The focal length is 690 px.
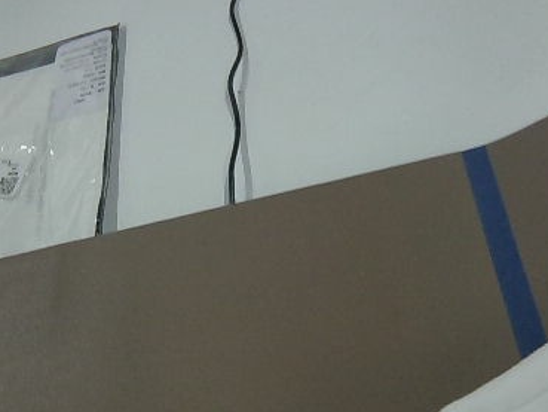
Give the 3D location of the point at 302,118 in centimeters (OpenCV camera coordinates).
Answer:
(2.0, -6.0, 48.1)

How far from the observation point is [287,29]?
0.536 metres

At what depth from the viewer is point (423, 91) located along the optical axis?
18.31 inches

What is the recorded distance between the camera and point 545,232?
26.1 centimetres

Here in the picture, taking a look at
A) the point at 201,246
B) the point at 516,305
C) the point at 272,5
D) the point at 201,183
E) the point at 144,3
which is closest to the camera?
the point at 516,305

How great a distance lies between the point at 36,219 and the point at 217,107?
151 millimetres

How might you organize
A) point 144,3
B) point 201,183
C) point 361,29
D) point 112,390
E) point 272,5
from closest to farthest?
point 112,390 < point 201,183 < point 361,29 < point 272,5 < point 144,3

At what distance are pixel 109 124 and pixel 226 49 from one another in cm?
10.6

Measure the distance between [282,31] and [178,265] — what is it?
0.933ft

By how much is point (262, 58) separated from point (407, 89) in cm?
11.8

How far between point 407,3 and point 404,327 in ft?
1.069

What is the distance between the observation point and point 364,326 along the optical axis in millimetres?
262

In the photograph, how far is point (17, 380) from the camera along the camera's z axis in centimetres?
29.4

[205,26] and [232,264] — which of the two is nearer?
[232,264]

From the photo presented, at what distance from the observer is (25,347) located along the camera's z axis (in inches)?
11.92

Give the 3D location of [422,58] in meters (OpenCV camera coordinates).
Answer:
(0.102, -0.101, 0.481)

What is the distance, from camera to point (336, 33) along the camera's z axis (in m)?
0.519

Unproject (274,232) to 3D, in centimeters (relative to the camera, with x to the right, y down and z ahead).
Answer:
(0.0, 1.2, 29.9)

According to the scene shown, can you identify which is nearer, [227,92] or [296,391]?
[296,391]

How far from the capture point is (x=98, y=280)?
12.28 inches

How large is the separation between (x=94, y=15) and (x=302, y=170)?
0.892 feet

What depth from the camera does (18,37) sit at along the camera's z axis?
2.042 feet

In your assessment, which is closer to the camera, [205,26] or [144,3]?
[205,26]
